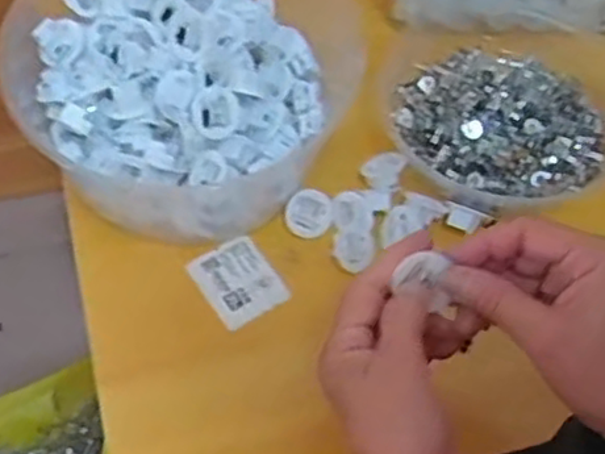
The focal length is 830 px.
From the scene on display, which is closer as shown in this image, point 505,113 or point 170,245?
point 170,245

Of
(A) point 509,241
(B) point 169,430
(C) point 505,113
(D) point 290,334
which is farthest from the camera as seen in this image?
(C) point 505,113

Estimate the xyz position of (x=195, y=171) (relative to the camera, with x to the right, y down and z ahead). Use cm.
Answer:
(-7.1, -3.7, 55.1)

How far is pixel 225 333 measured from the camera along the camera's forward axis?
1.721ft

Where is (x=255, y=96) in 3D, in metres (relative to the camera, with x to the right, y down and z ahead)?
(-0.031, -0.086, 0.552)

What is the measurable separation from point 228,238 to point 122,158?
9.0cm

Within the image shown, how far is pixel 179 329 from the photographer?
0.525 metres

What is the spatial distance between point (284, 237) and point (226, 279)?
0.050m

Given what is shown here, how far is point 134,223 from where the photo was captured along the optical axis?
0.561 meters

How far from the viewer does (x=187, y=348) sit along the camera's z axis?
0.514m

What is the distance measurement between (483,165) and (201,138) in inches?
8.11

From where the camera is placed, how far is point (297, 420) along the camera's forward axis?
489mm

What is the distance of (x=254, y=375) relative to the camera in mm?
499

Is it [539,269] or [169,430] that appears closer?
[539,269]

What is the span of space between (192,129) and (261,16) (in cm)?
10.8

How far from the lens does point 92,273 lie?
0.559 metres

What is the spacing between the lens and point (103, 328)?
0.524 metres

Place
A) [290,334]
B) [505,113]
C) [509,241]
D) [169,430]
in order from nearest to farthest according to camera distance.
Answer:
[509,241]
[169,430]
[290,334]
[505,113]

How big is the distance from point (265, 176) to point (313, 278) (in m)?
0.075

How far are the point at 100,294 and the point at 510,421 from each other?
293 mm

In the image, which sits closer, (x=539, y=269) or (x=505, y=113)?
(x=539, y=269)

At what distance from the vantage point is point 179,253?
22.34 inches

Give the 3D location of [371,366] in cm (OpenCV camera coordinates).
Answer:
(3.2, 6.5, 38.8)
